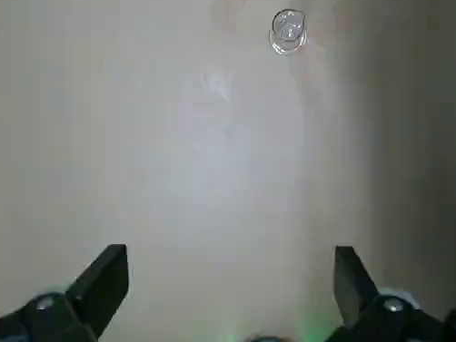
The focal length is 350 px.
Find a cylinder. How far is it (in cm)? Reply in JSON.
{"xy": [287, 33], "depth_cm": 56.5}
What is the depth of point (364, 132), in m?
0.592
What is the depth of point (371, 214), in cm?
62.4
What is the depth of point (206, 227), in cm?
65.7
